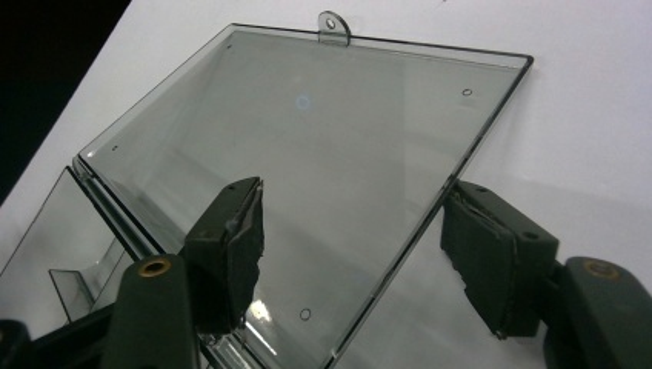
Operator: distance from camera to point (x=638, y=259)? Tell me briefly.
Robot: Estimated at 8.3 cm.
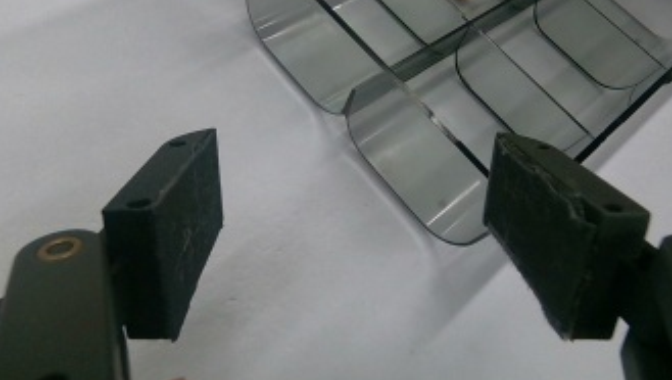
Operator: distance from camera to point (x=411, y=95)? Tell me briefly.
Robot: Estimated at 12.1 cm.
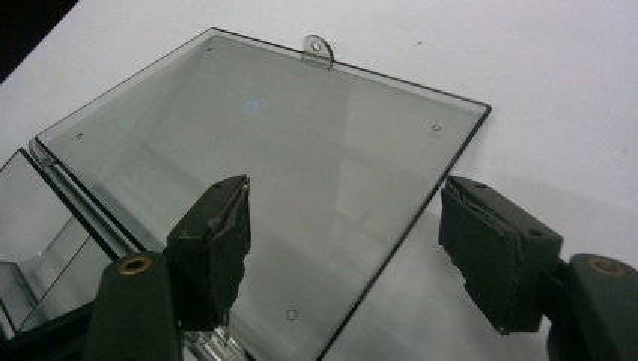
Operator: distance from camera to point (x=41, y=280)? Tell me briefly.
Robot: Estimated at 18.1 cm.
